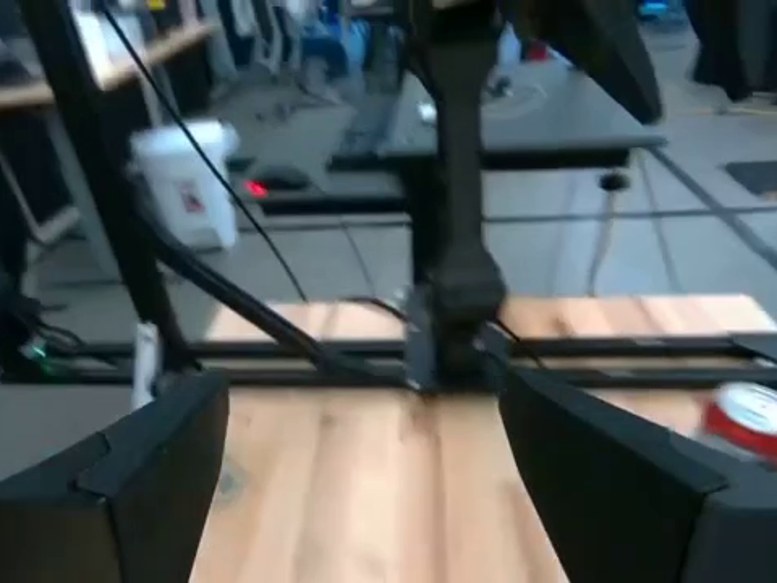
Tool tip up/down in camera frame to the can ... down
end effector lateral offset to the can ... 32.6 cm to the right
forward gap from fingertips along the gripper's pointing direction to the can ... 24.7 cm
